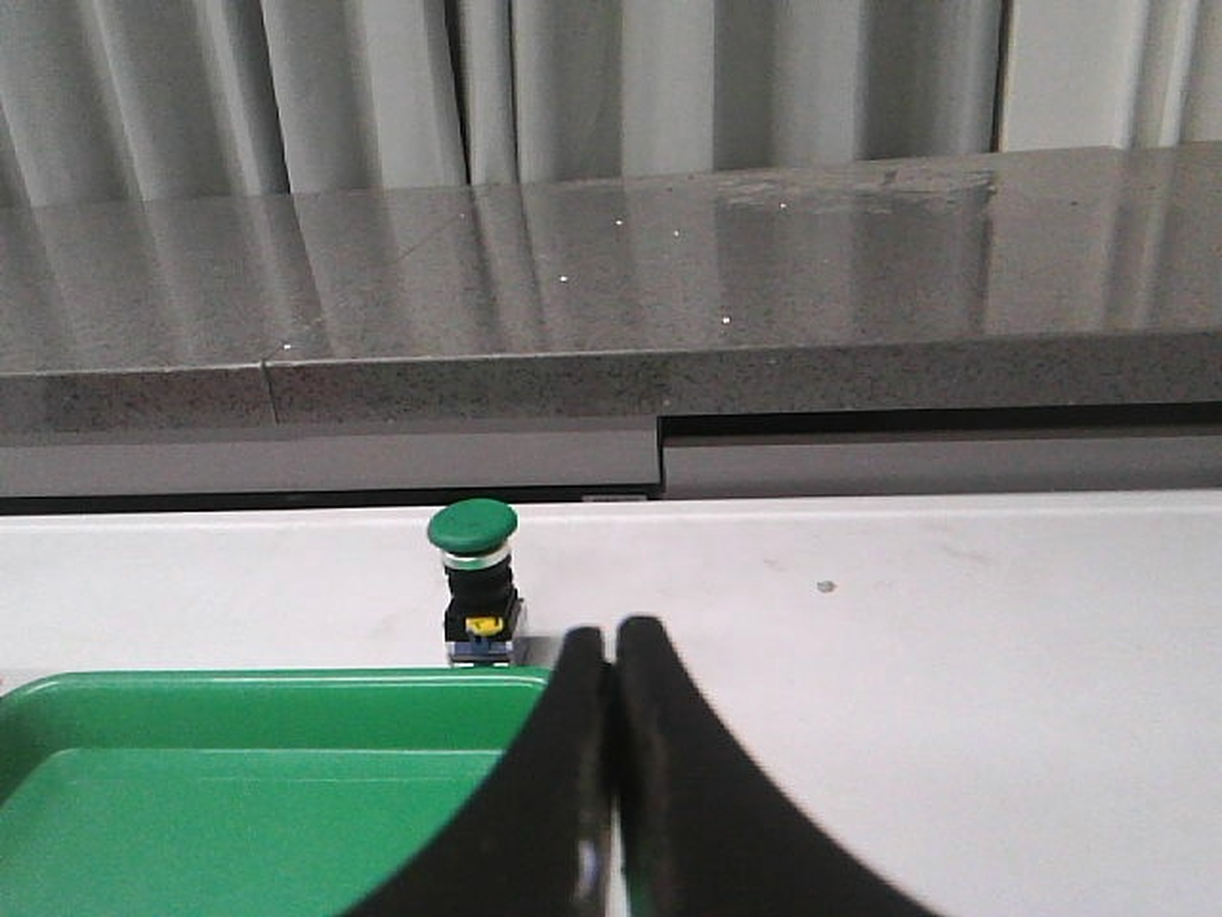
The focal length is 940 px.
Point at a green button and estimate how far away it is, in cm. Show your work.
Position in the image: (472, 526)
Endpoints: (428, 526), (516, 526)
Apparent size = 516 - 428 = 88 px
True size ≈ 3.7 cm
Depth = focal length · true size / apparent size = 940 · 3.7 / 88 = 39.5 cm
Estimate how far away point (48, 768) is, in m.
0.388
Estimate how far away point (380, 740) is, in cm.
38.5
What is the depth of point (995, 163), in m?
0.965
